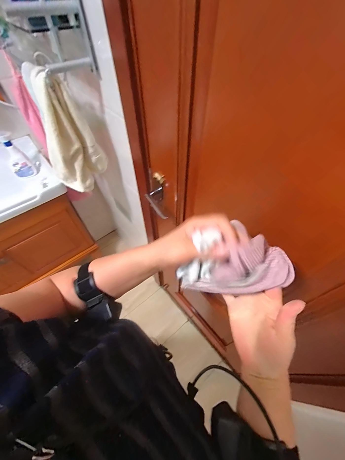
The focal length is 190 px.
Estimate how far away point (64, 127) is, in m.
0.558
